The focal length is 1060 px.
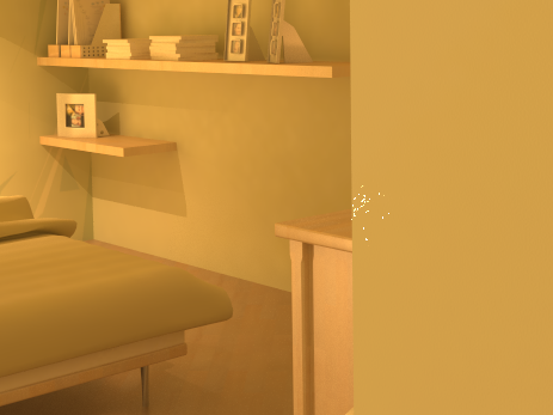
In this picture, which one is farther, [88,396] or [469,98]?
[88,396]

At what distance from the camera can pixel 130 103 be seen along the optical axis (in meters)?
5.22

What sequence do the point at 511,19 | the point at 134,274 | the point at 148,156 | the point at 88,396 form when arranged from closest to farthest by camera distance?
the point at 511,19
the point at 134,274
the point at 88,396
the point at 148,156

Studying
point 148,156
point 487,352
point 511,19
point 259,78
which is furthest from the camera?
point 148,156

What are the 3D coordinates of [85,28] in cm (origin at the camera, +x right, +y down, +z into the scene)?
(-93, -87, 507)

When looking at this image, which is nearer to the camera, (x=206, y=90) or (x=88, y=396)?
(x=88, y=396)

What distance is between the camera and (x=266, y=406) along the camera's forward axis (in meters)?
3.23

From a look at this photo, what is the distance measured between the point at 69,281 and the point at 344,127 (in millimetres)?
1529

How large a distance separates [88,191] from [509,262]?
4542 mm

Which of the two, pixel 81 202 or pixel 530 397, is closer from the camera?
pixel 530 397

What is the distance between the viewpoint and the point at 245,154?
4.62 m

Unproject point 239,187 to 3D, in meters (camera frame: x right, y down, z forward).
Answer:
(-0.16, -0.09, 4.68)

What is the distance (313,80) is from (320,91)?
58mm

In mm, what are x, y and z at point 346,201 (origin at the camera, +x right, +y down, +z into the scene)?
(277, -25, 4198)

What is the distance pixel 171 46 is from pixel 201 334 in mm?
1273

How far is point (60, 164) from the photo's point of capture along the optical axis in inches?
214

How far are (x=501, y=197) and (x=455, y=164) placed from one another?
0.07 meters

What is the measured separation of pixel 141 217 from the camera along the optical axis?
5273 mm

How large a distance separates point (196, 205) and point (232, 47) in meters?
0.90

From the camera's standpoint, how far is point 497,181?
120cm

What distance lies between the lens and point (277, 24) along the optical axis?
405 cm

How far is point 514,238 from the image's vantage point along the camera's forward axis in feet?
3.92

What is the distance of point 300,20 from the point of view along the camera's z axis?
167 inches
